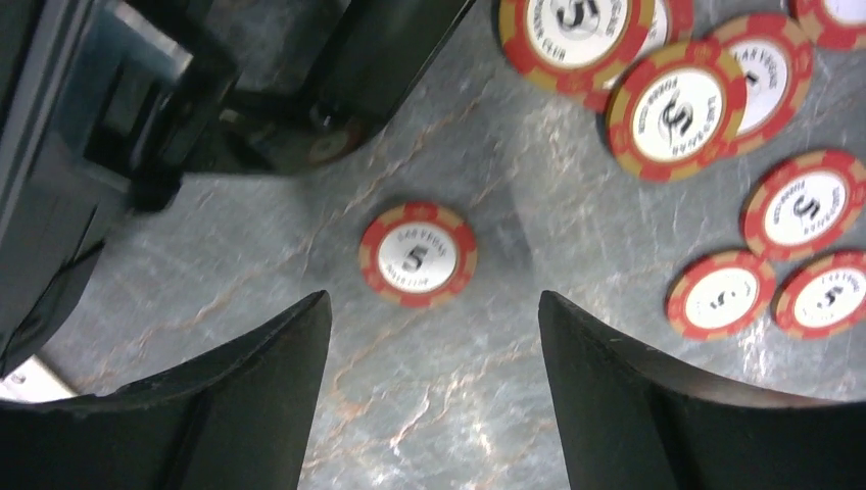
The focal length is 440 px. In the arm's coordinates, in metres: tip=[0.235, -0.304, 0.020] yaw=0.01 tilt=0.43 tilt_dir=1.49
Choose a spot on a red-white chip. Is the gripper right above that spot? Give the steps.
Red-white chip: at (822, 298)
Spot straight below the gripper: (433, 287)
Gap right in the picture ≈ 0.149 m
Gap up in the picture ≈ -0.009 m
Picture right, in the arm's axes = (cos(yaw), sin(yaw)) = (cos(0.01), sin(0.01)) = (1.000, 0.010)
Picture up, in the arm's axes = (-sin(yaw), cos(yaw)) = (-0.010, 1.000)
Move = gap right · picture right + gap up · picture up = 0.149 · (1.000, 0.010) + (-0.009) · (-0.010, 1.000) = (0.149, -0.008) m
Goal = tip + move = (0.235, -0.304) + (0.149, -0.008) = (0.384, -0.312) m
Distance to move = √(0.149² + (-0.008)²) = 0.149 m
Lined up (within 0.02 m)? 0.149 ≥ 0.02, so no
